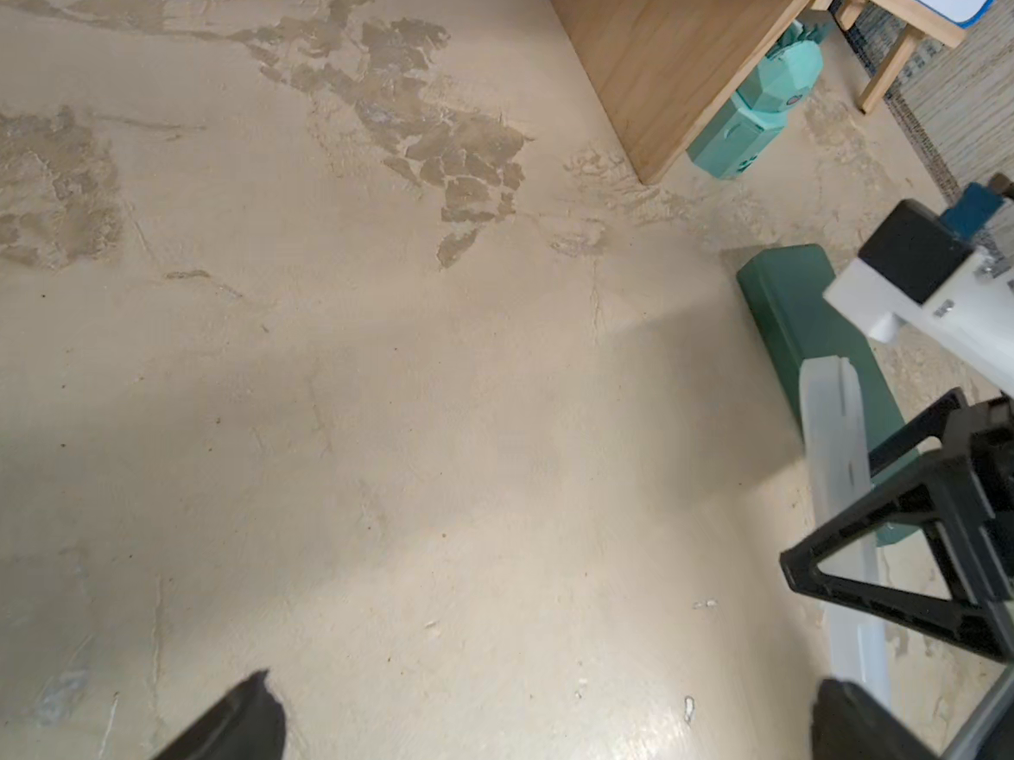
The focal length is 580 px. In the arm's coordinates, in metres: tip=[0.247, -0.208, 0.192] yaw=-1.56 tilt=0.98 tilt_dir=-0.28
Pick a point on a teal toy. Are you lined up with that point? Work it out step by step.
Teal toy: at (750, 120)
Spot straight below the gripper: (386, 694)
Offset right in the image ≈ 0.201 m
Offset up in the image ≈ 0.335 m
Image right, in the arm's axes = (cos(yaw), sin(yaw)) = (cos(-1.56), sin(-1.56)) = (0.011, -1.000)
Image up, in the arm's axes = (-sin(yaw), cos(yaw)) = (1.000, 0.011)
Move = offset right × image right + offset up × image up = 0.201 × (0.011, -1.000) + 0.335 × (1.000, 0.011) = (0.337, -0.197) m
Target = tip + move = (0.247, -0.208) + (0.337, -0.197) = (0.584, -0.405) m
Length of the move = √(0.337² + (-0.197)²) = 0.390 m
Lined up (within 0.02 m)? 0.390 ≥ 0.02, so no
